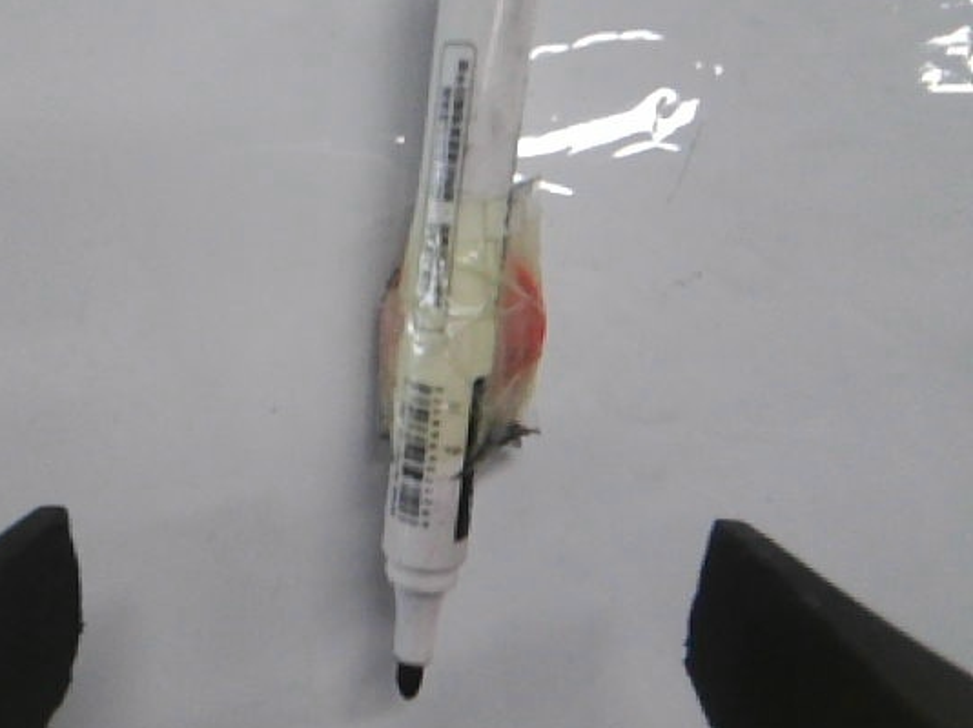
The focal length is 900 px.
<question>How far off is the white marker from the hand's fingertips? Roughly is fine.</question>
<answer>2 inches</answer>
